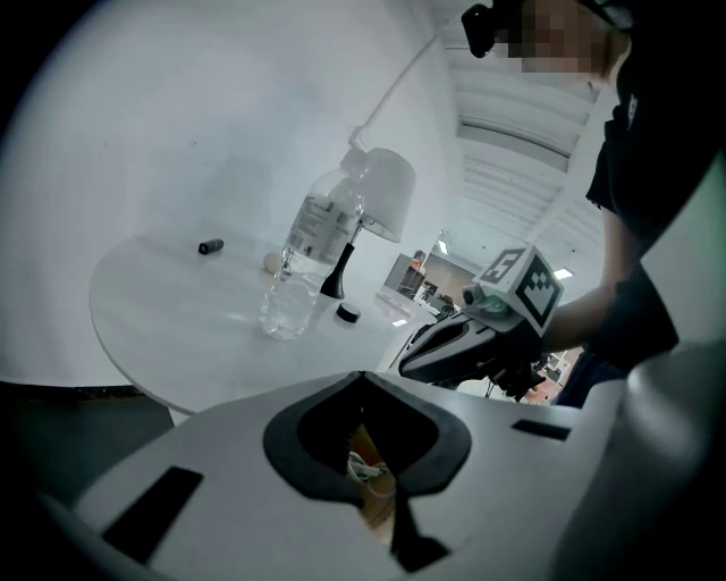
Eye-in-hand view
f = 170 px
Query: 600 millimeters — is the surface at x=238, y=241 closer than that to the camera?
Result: yes
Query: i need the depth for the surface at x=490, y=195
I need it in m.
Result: about 1.623 meters
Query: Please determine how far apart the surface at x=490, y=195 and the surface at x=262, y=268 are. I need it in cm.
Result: about 241.4 centimeters
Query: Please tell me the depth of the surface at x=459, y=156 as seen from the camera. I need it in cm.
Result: about 139.2 centimeters
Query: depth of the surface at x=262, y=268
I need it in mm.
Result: about 355 millimeters
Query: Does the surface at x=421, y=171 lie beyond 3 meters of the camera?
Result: no
